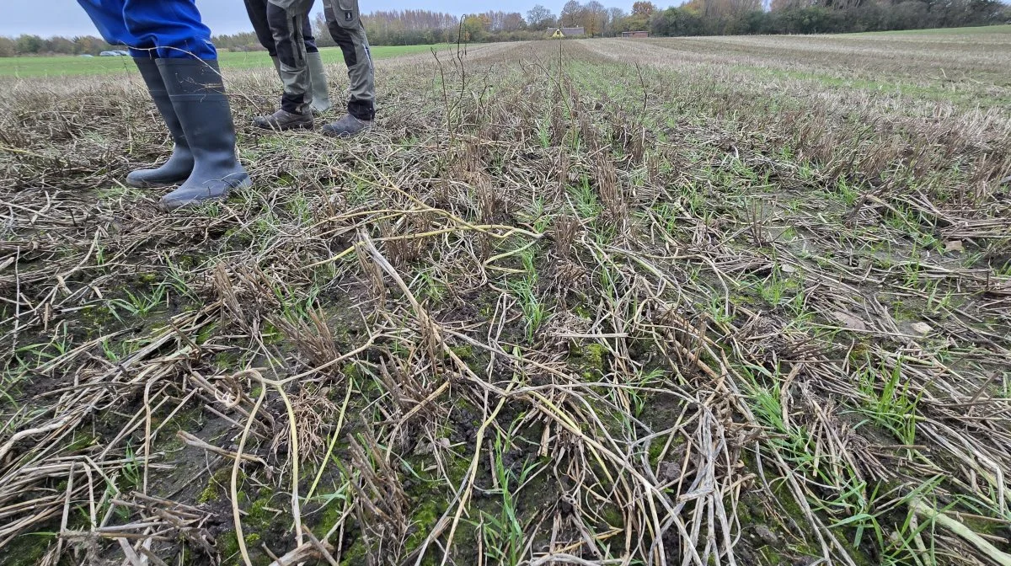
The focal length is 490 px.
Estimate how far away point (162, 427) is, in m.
0.699
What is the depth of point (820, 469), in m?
0.655
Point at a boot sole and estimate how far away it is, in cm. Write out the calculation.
Position in the image: (195, 202)
Opposite edges: (158, 209), (252, 184)
Size in pixels = √((252 - 158)² + (209 - 184)²) = 97 px
Physical size ≈ 25.0 cm
Depth = focal length · physical size / size in pixels = 490 · 25.0 / 97 = 126.3 cm
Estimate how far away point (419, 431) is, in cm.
69.6
